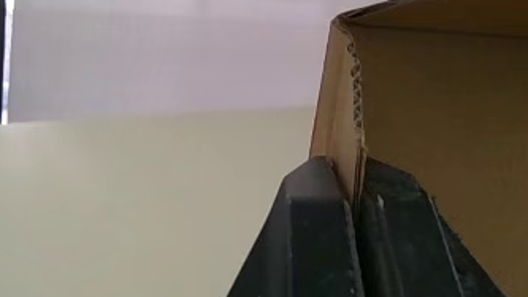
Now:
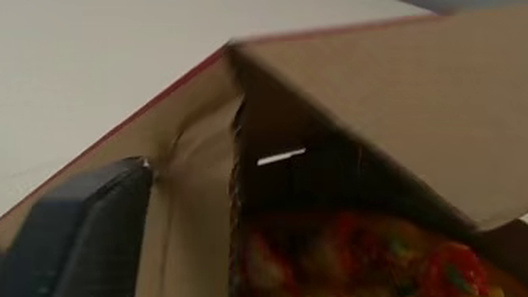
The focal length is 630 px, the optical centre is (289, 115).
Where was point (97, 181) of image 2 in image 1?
on the gripper
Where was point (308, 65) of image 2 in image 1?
moved
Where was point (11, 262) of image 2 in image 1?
on the gripper
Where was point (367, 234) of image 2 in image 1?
out of view
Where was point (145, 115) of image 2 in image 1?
moved
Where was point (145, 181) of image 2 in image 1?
on the gripper
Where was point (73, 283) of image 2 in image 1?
on the gripper
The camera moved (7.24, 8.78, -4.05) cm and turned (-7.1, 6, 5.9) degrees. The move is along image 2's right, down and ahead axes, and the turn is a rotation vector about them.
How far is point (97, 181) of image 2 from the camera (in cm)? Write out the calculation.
In image 1: it moves with the camera, so can't triangulate
Depth by eye ≈ 8.5 cm
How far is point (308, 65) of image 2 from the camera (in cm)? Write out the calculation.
In image 1: it moved, so can't triangulate
Depth by eye ≈ 8.7 cm
